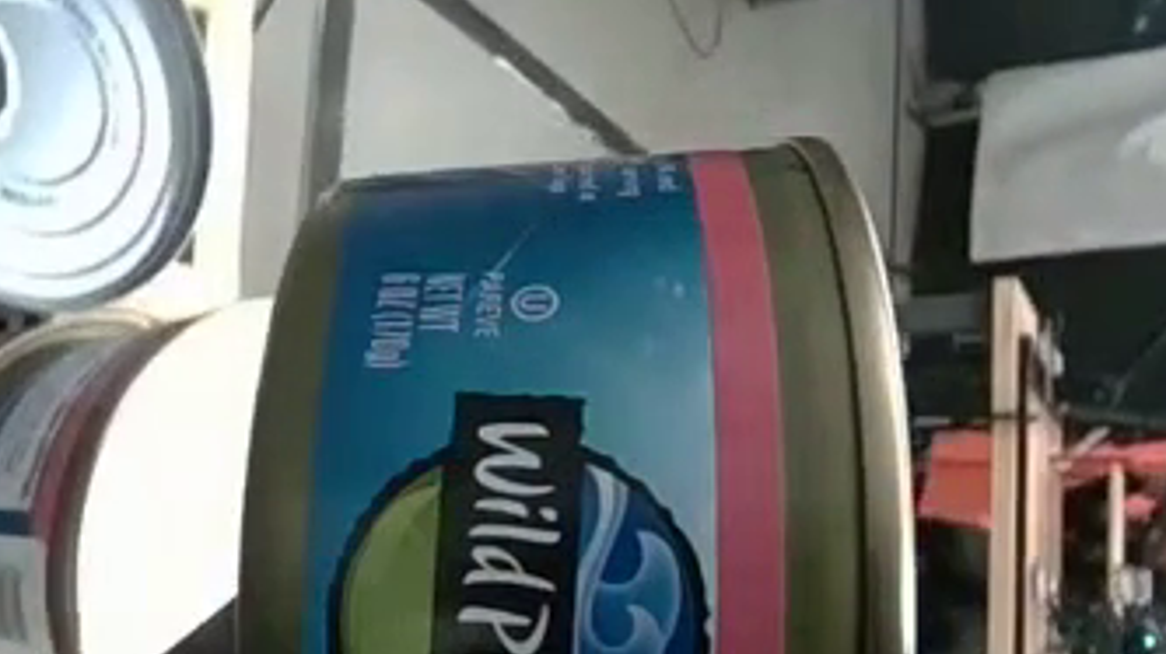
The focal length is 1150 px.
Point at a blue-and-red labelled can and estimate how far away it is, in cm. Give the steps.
Location: (579, 529)
Opposite edges: (243, 606), (908, 606)
Span in pixels = 908 − 243 = 665 px
Physical span ≈ 4.5 cm
Depth = focal length × physical span / span in pixels = 1150 × 4.5 / 665 = 7.8 cm
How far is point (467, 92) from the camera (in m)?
2.143
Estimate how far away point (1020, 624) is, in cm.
236.2
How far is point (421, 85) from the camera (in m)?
2.026
